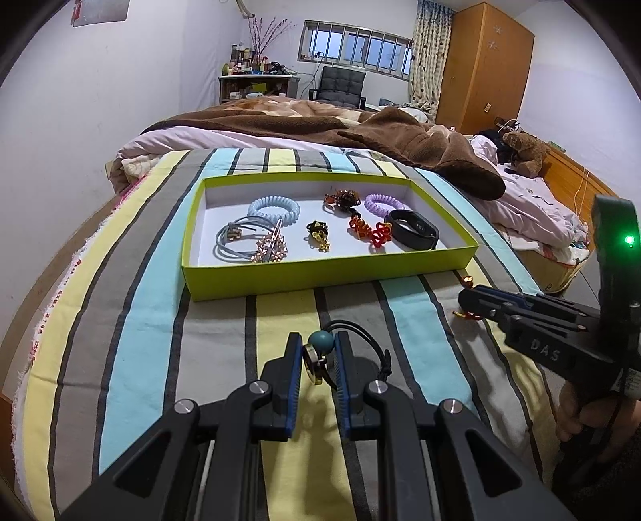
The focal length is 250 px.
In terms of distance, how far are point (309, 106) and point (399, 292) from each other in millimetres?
1226

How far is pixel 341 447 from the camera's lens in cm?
11.2

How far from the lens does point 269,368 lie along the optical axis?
9.2cm

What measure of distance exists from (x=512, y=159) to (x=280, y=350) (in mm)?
1807

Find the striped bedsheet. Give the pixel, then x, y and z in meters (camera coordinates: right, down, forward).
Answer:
[152, 321], at (-0.118, 0.033, 0.148)

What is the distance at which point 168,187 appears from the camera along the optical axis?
28.4cm

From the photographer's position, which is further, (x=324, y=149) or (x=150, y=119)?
(x=150, y=119)

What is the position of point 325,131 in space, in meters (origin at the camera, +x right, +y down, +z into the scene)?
(0.030, -0.478, 0.716)

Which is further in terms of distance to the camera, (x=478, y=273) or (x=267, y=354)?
(x=478, y=273)

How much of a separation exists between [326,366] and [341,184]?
0.242 m

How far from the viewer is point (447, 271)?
0.237m

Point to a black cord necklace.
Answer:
[321, 355]

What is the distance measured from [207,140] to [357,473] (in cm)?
69.9

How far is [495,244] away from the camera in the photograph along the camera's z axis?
29.6cm

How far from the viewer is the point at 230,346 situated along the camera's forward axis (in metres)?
0.149

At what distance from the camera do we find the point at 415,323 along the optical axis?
0.597 feet

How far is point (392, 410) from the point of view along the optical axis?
0.066 m

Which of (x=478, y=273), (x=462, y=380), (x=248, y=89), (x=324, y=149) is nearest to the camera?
(x=462, y=380)

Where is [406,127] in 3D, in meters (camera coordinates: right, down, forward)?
(0.304, -0.506, 0.687)
